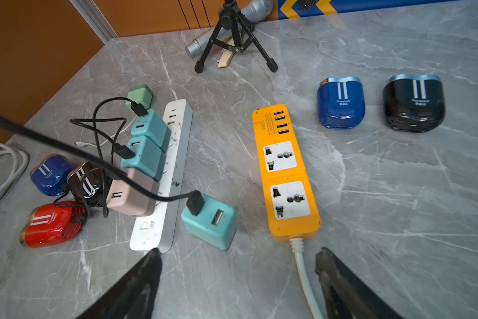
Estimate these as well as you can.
<question>Tell me whether the white power strip seen at <153, 228> is left or right of the end effector.</question>
<answer>left</answer>
<question>Does the direction the gripper faces take it within 4 cm of the orange power strip seen at <291, 209>? (Y/N)</question>
<answer>N.</answer>
<question>What's the distance to the white power strip seen at <153, 228> from the camera position in centimetres? Just the number.</question>
<answer>20.8</answer>
<question>With 4 cm more along my pointing direction, would I still be short of the orange power strip seen at <291, 209>? (Y/N)</question>
<answer>Y.</answer>
